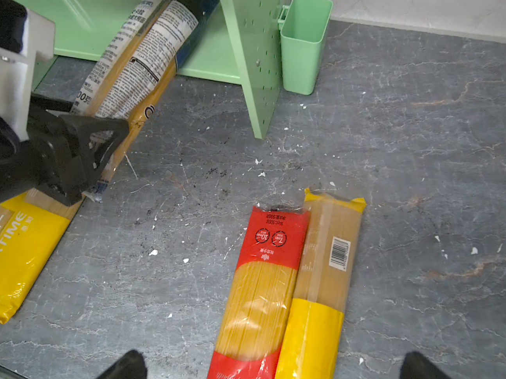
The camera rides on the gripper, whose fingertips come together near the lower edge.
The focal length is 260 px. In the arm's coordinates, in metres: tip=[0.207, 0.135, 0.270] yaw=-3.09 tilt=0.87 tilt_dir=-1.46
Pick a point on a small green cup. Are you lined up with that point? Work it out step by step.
Small green cup: at (304, 43)
Spot straight below the gripper: (292, 342)
Gap right in the image ≈ 0.024 m
Gap up in the image ≈ 0.361 m
Image right, in the arm's axes = (cos(yaw), sin(yaw)) = (cos(-3.09), sin(-3.09)) = (-0.999, -0.052)
Image up, in the arm's axes = (-sin(yaw), cos(yaw)) = (0.052, -0.999)
Move = gap right × image right + gap up × image up = 0.024 × (-0.999, -0.052) + 0.361 × (0.052, -0.999) = (-0.005, -0.362) m
Goal = tip + move = (0.207, 0.135) + (-0.005, -0.362) = (0.202, -0.227) m
Length of the move = √((-0.005)² + (-0.362)²) = 0.362 m
Lined up (within 0.02 m)? 0.362 ≥ 0.02, so no
